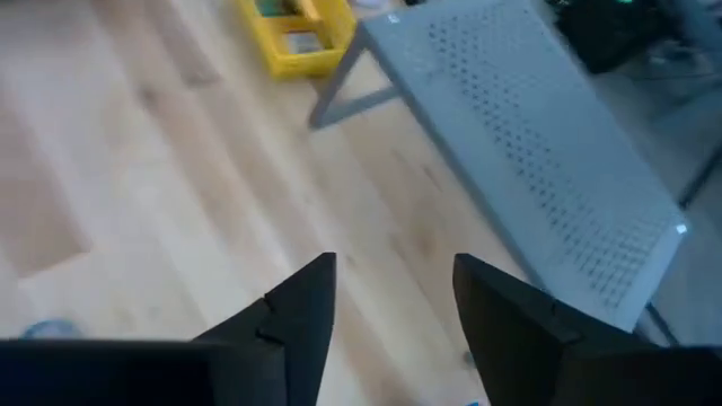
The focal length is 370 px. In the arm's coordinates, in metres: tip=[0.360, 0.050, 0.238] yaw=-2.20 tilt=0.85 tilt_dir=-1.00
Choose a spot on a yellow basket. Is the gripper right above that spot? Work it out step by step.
Yellow basket: at (314, 63)
Going straight down, the gripper lands at: (264, 332)
Offset right in the picture ≈ 0.015 m
Offset up in the picture ≈ 0.280 m
Picture right, in the arm's axes = (cos(yaw), sin(yaw)) = (cos(-2.20), sin(-2.20)) = (-0.589, -0.808)
Picture up, in the arm's axes = (-sin(yaw), cos(yaw)) = (0.808, -0.589)
Move = offset right * picture right + offset up * picture up = 0.015 * (-0.589, -0.808) + 0.280 * (0.808, -0.589) = (0.217, -0.177) m
New position = tip + move = (0.360, 0.050) + (0.217, -0.177) = (0.577, -0.127) m
Length of the move = sqrt(0.217^2 + (-0.177)^2) = 0.280 m
Lined up (within 0.02 m)? 0.280 >= 0.02, so no
